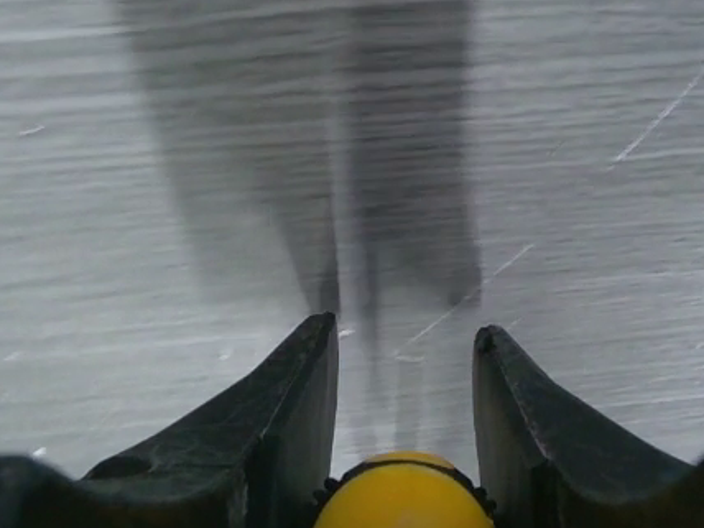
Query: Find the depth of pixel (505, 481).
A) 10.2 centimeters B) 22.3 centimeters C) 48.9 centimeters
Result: A) 10.2 centimeters
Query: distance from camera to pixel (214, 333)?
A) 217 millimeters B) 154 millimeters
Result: B) 154 millimeters
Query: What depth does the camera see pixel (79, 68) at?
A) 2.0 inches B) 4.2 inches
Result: B) 4.2 inches
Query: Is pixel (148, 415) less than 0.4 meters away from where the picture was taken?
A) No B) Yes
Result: B) Yes
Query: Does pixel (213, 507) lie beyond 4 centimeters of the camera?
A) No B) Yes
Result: B) Yes
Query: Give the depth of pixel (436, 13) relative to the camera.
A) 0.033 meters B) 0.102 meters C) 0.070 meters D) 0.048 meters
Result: B) 0.102 meters
